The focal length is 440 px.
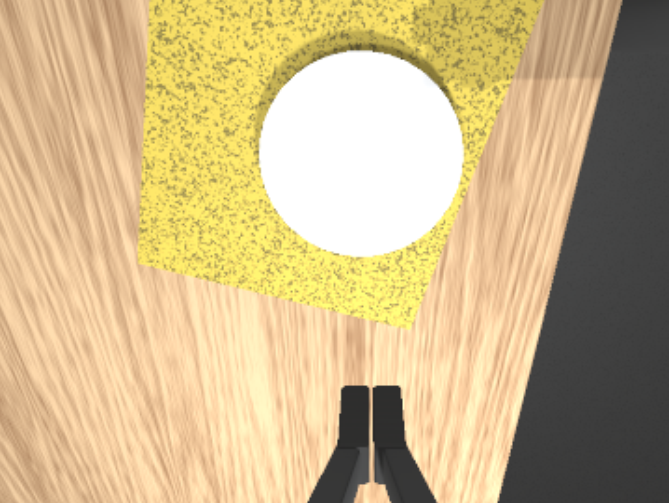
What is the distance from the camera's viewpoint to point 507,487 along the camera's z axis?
156.9cm

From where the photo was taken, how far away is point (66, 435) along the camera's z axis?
55.9 centimetres

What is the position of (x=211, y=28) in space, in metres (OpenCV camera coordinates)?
(-0.093, -0.169, 0.356)

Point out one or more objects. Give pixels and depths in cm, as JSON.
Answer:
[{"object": "plate", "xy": [360, 153], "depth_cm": 38.3}]

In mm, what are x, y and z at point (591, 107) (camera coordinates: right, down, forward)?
(211, -118, 357)

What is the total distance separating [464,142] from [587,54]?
11.0 cm

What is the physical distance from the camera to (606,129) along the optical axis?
3.373 feet

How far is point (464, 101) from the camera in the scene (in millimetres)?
363

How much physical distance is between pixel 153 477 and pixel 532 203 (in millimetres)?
574

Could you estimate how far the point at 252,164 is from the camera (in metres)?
0.398

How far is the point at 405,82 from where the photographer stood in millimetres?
349

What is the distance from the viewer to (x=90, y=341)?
1.621ft

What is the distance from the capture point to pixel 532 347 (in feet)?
1.506
